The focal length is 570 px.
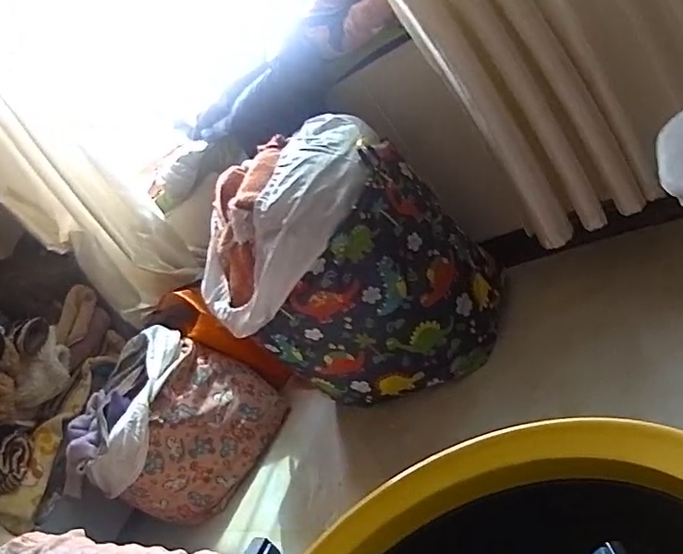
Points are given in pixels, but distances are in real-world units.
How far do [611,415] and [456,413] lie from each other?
0.35 m

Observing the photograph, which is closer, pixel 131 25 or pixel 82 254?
pixel 82 254

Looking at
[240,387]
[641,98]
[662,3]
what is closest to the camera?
[662,3]

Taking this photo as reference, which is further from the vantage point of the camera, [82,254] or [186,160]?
[82,254]

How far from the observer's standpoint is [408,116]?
1283 millimetres

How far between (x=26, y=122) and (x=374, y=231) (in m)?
1.25

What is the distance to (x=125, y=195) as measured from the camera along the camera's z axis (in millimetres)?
1705

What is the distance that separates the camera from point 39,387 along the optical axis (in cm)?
164.6

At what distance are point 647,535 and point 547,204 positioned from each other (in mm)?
997

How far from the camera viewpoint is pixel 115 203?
1690 millimetres

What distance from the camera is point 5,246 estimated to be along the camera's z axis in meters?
2.17

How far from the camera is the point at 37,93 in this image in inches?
61.42

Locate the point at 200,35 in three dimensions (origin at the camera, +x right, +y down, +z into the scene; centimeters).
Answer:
(-58.4, -98.3, 208.3)

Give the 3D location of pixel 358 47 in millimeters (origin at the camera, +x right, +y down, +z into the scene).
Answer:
(20, -546, 1265)

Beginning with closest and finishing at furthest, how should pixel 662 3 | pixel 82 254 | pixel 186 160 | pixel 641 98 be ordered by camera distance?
pixel 662 3, pixel 641 98, pixel 186 160, pixel 82 254

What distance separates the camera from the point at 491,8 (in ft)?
3.13

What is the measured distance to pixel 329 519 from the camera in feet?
3.65

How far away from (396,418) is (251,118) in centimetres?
83.6

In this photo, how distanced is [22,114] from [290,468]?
138.0 cm

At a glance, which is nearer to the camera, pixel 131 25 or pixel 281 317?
pixel 281 317

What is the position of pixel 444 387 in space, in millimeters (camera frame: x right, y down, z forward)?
(227, 243, 1225)

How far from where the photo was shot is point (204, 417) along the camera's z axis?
144.3 cm

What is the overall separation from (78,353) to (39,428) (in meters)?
0.28
